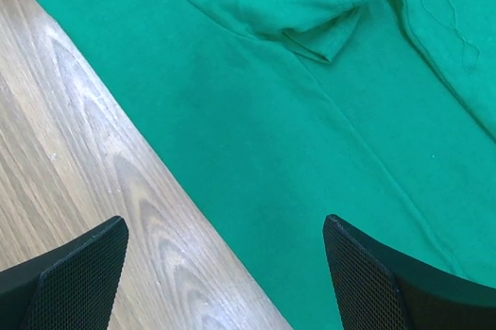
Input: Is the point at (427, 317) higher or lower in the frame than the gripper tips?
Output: lower
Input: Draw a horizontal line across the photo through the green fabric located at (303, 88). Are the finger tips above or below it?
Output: below
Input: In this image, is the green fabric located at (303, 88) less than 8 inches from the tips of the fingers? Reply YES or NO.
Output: YES
